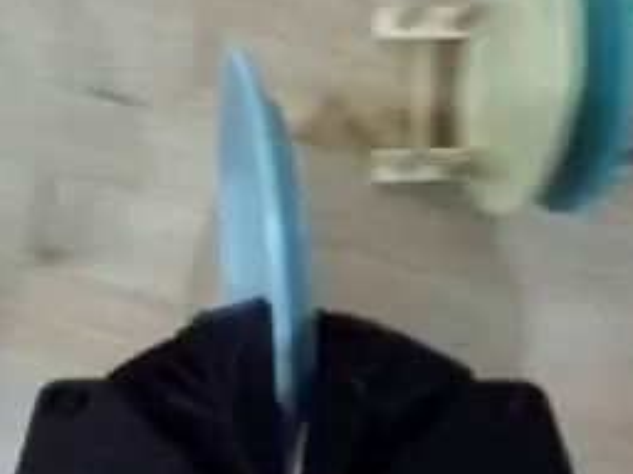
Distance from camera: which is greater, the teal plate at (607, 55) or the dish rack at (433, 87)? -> The dish rack.
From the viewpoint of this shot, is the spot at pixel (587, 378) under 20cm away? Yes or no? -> No.
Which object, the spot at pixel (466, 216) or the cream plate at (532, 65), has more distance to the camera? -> The spot at pixel (466, 216).
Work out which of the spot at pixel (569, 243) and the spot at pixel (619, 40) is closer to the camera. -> The spot at pixel (619, 40).
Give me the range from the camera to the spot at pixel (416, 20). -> Roughly 43.7cm.
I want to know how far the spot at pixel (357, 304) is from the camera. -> Roughly 45.6cm.
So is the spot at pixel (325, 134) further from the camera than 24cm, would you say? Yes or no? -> Yes.
